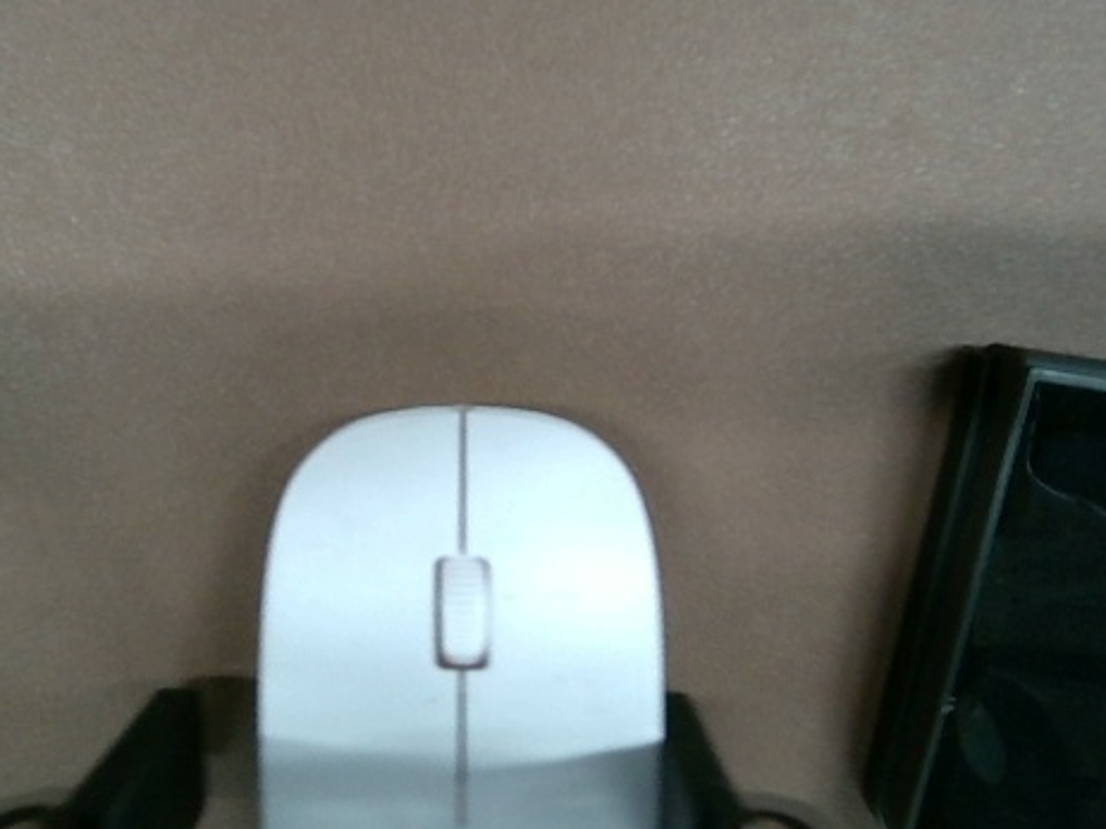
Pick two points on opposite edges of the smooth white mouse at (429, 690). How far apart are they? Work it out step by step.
Physical size ≈ 5.3 cm
Opposite edges: (261, 690), (662, 690)
Size in the image = 662 − 261 = 401 px
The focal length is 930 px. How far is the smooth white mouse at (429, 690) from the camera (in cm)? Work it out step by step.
Distance = focal length × physical size / size in the image = 930 × 5.3 / 401 = 12.3 cm
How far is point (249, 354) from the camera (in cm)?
13.8
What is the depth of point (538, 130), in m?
0.133
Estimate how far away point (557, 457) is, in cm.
12.5
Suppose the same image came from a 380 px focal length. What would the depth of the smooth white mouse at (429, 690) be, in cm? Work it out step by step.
Distance = focal length × physical size / size in the image = 380 × 5.3 / 401 = 5.0 cm
